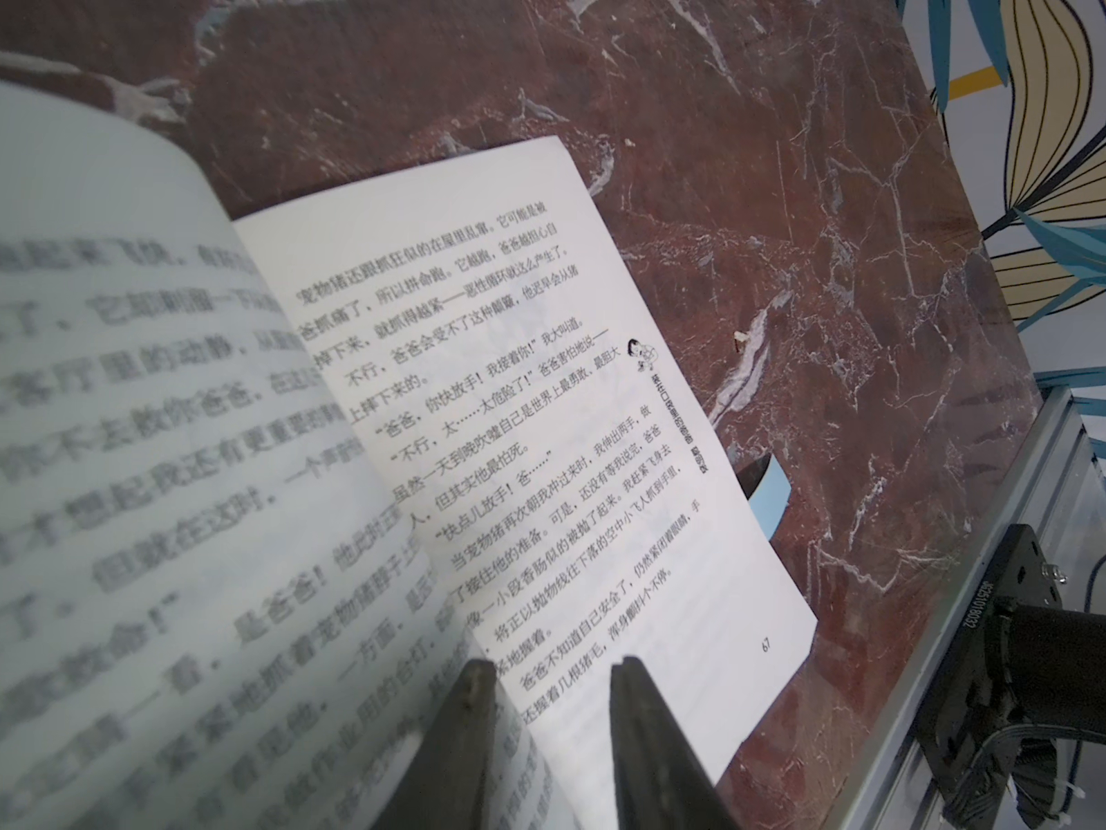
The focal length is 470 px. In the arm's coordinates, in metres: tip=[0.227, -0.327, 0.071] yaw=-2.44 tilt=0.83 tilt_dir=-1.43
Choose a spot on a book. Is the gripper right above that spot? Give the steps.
Book: pixel (388, 367)
Going straight down, the gripper lands at: (472, 631)
Gap right in the picture ≈ -0.028 m
Gap up in the picture ≈ 0.069 m
Picture right, in the arm's axes = (cos(yaw), sin(yaw)) = (cos(-2.44), sin(-2.44)) = (-0.764, -0.645)
Picture up, in the arm's axes = (-sin(yaw), cos(yaw)) = (0.645, -0.764)
Move = gap right × picture right + gap up × picture up = -0.028 × (-0.764, -0.645) + 0.069 × (0.645, -0.764) = (0.066, -0.035) m
Target = tip + move = (0.227, -0.327) + (0.066, -0.035) = (0.293, -0.362) m
Distance to move = √(0.066² + (-0.035)²) = 0.075 m
Lined up (within 0.02 m)? 0.075 ≥ 0.02, so no
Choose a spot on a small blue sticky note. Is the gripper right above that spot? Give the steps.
Small blue sticky note: pixel (770, 496)
Going straight down, the gripper lands at: (472, 631)
Gap right in the picture ≈ 0.151 m
Gap up in the picture ≈ 0.038 m
Picture right, in the arm's axes = (cos(yaw), sin(yaw)) = (cos(-2.44), sin(-2.44)) = (-0.764, -0.645)
Picture up, in the arm's axes = (-sin(yaw), cos(yaw)) = (0.645, -0.764)
Move = gap right × picture right + gap up × picture up = 0.151 × (-0.764, -0.645) + 0.038 × (0.645, -0.764) = (-0.091, -0.126) m
Target = tip + move = (0.227, -0.327) + (-0.091, -0.126) = (0.136, -0.453) m
Distance to move = √((-0.091)² + (-0.126)²) = 0.155 m
Lined up (within 0.02 m)? 0.155 ≥ 0.02, so no
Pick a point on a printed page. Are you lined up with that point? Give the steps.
Printed page: pixel (448, 278)
Going straight down, the gripper lands at: (472, 631)
Gap right in the picture ≈ -0.012 m
Gap up in the picture ≈ 0.099 m
Picture right, in the arm's axes = (cos(yaw), sin(yaw)) = (cos(-2.44), sin(-2.44)) = (-0.764, -0.645)
Picture up, in the arm's axes = (-sin(yaw), cos(yaw)) = (0.645, -0.764)
Move = gap right × picture right + gap up × picture up = -0.012 × (-0.764, -0.645) + 0.099 × (0.645, -0.764) = (0.073, -0.068) m
Target = tip + move = (0.227, -0.327) + (0.073, -0.068) = (0.300, -0.395) m
Distance to move = √(0.073² + (-0.068)²) = 0.100 m
Lined up (within 0.02 m)? 0.100 ≥ 0.02, so no
